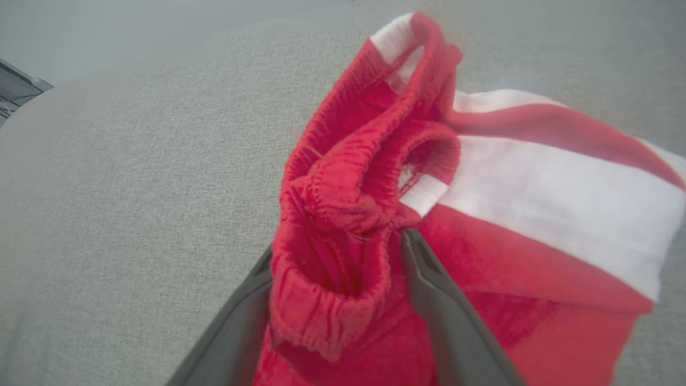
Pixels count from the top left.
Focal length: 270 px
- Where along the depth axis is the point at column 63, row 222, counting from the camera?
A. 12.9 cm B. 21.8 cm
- B
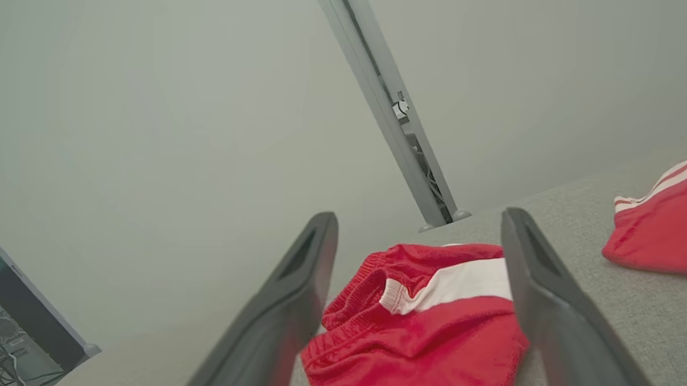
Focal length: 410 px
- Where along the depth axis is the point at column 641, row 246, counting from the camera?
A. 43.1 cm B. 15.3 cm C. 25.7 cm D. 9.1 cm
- C
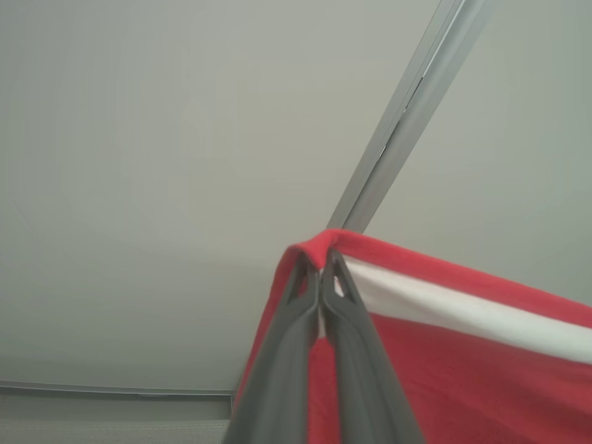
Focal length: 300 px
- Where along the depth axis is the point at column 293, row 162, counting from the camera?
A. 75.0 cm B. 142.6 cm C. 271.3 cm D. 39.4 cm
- D
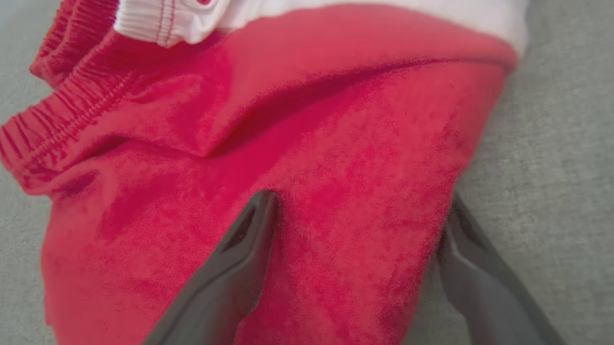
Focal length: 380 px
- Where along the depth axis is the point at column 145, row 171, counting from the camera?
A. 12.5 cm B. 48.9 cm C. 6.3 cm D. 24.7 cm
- A
